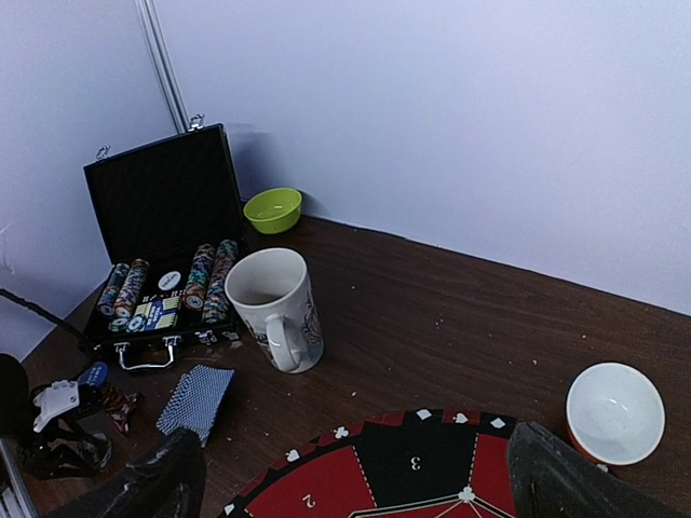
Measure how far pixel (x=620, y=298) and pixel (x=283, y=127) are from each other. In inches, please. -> 24.9
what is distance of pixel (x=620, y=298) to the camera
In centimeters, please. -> 44.3
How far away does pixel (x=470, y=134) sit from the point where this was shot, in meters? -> 0.458
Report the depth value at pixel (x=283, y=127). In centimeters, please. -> 63.5
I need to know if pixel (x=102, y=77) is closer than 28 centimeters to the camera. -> No.
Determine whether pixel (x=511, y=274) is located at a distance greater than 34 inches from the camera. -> No.
